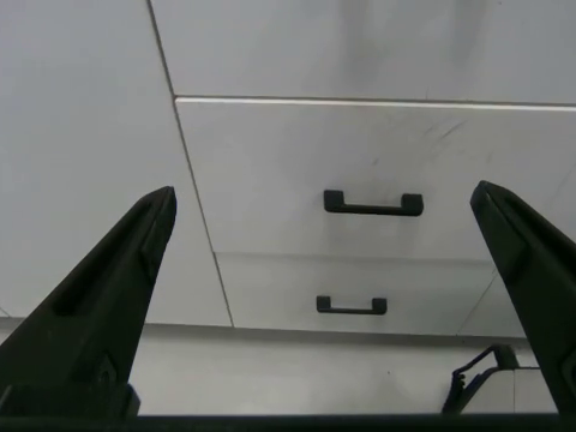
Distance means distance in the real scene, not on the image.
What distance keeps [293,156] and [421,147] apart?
4.62 inches

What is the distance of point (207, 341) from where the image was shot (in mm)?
713

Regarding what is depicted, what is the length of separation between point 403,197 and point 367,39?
0.543 ft

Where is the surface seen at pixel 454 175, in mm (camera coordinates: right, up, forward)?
(161, 39, 374)

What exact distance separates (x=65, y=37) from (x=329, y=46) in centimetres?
19.8

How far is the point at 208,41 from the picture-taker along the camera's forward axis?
29.4cm

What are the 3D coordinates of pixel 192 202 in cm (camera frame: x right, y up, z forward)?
(-10.1, 1.4, 42.3)

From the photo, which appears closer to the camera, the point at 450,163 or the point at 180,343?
the point at 450,163

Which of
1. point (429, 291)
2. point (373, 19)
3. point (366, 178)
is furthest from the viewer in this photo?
point (429, 291)

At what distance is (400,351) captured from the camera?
2.283 ft

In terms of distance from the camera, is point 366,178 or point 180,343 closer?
point 366,178

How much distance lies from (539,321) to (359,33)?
247mm

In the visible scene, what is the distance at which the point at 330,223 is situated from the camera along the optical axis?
17.11 inches

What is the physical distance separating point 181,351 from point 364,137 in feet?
1.763

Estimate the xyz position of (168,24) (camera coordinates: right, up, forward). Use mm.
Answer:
(-85, 138, 286)

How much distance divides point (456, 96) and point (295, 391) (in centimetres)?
53.9

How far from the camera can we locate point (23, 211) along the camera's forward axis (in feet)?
1.481

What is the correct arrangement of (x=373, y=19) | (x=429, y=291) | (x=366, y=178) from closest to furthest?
(x=373, y=19) < (x=366, y=178) < (x=429, y=291)

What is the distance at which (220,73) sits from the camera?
31.4 cm

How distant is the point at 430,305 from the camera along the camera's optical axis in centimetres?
55.4

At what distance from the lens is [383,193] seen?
39.6 centimetres

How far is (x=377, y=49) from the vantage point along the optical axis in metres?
0.292

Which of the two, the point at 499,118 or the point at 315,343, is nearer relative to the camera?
the point at 499,118
